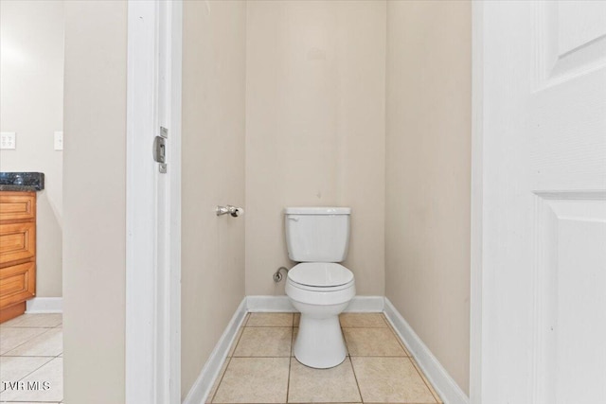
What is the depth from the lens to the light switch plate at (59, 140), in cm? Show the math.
Edges: (58, 131), (58, 151)
Actual size across the view ≈ 13.5 cm
Size in the image = 151 - 131 = 20 px
Focal length ≈ 280 px
Depth = focal length × actual size / size in the image = 280 × 13.5 / 20 = 189.0 cm
